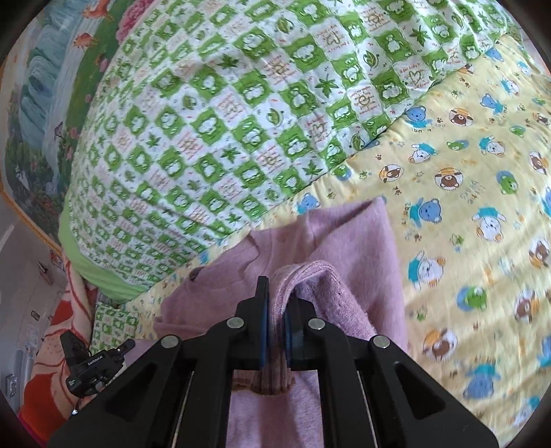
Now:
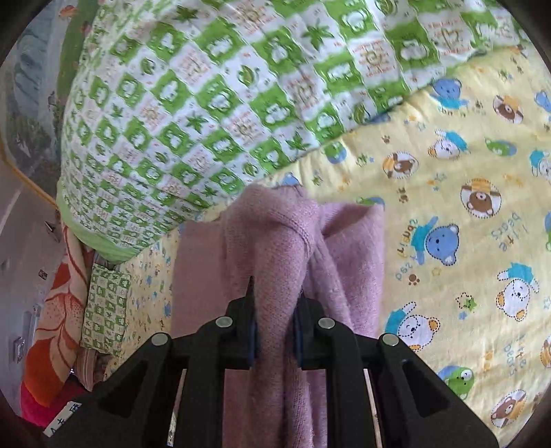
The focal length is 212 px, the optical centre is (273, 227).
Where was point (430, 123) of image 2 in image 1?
[407, 141]
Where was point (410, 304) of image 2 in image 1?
[420, 252]
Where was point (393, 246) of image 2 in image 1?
[398, 221]
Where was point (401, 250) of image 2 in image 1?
[404, 222]
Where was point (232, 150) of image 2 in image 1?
[259, 177]
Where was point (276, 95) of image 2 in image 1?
[296, 132]
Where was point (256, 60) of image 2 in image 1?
[281, 105]
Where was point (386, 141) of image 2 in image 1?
[379, 158]
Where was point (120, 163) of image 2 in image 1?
[149, 190]
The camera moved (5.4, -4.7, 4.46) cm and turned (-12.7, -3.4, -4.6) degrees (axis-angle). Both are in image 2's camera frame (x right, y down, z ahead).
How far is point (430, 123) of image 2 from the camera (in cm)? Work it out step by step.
In image 1: (407, 141)
Lens distortion: too large to triangulate
Depth by eye ≈ 12.4 cm
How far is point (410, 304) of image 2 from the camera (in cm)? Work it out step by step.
In image 1: (420, 252)
Lens distortion: too large to triangulate
Depth by eye ≈ 10.4 cm
